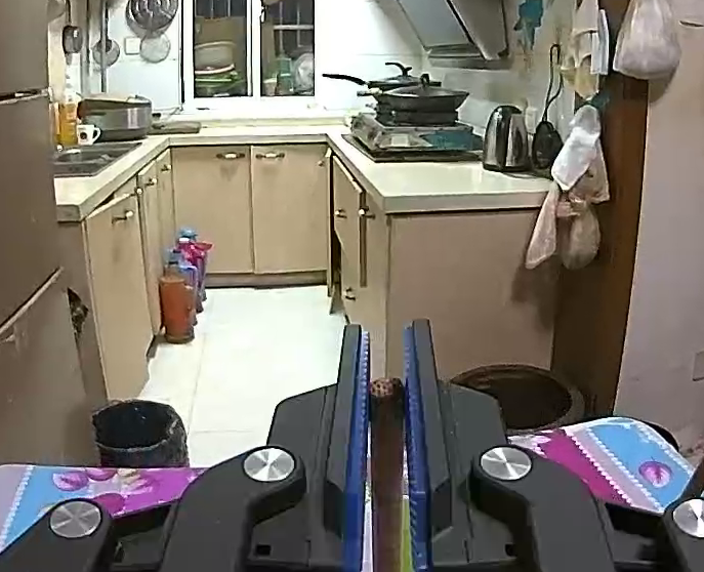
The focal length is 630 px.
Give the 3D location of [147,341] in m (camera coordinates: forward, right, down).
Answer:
(2.267, -0.758, 0.225)

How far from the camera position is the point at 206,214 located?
302.6 centimetres

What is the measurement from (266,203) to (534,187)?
5.340ft

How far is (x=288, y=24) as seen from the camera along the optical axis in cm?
331.9

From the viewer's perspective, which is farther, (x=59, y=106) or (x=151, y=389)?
(x=59, y=106)

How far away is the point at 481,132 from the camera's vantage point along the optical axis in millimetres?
2175

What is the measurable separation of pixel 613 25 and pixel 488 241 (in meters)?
0.66

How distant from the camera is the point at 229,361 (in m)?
2.47

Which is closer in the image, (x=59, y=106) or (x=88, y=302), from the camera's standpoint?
(x=88, y=302)

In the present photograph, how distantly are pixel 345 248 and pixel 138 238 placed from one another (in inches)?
31.02

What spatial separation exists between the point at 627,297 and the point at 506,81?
0.98 metres

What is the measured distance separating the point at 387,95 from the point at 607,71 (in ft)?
3.21

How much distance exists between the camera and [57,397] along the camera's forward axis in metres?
1.12

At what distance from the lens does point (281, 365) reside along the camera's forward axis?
2444 millimetres

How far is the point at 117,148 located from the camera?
251.3cm

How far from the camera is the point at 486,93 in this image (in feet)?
7.48

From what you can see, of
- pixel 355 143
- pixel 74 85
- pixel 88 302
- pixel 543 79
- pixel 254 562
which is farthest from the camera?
pixel 74 85

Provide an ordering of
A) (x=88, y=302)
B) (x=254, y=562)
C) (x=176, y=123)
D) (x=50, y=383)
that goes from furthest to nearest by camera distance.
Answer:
(x=176, y=123), (x=88, y=302), (x=50, y=383), (x=254, y=562)

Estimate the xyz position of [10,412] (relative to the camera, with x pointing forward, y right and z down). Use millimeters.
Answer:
(911, -551, 226)

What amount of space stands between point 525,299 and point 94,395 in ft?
4.17

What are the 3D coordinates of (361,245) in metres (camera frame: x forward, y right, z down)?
(2.023, 0.029, -0.129)

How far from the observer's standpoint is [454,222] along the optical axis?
1.65 meters

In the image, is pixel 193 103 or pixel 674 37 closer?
pixel 674 37
